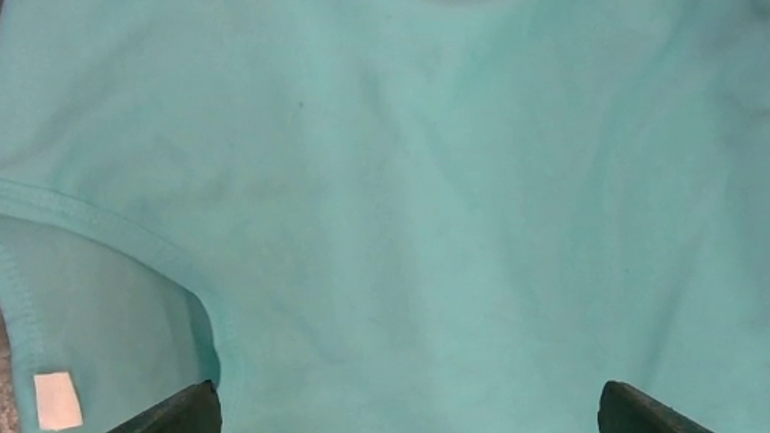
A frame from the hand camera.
Please estimate the fingertips' distance from the fabric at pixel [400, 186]. [cm] Answer in JSON.
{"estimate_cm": 23.1}
